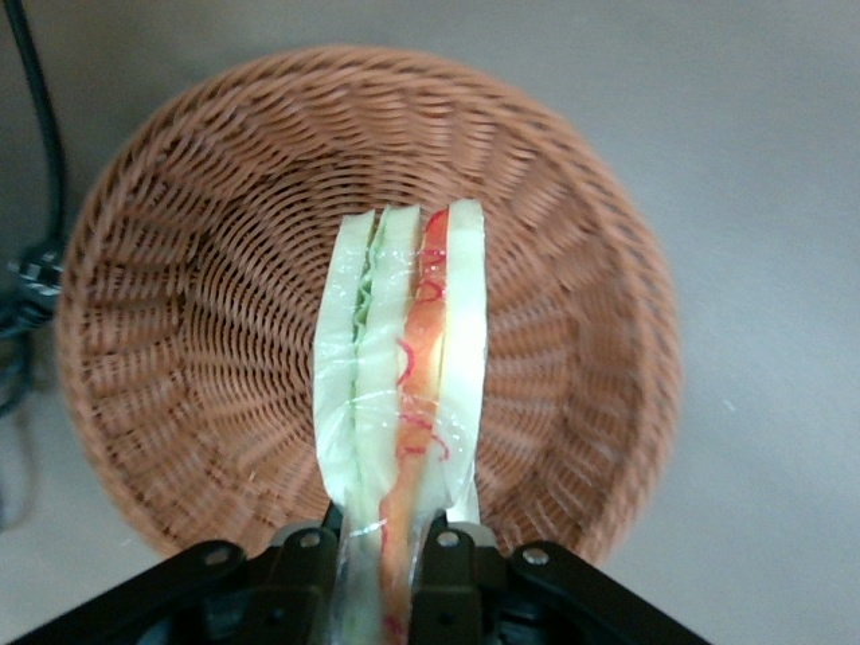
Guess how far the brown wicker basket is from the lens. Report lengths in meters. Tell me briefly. About 0.283 m from the camera.
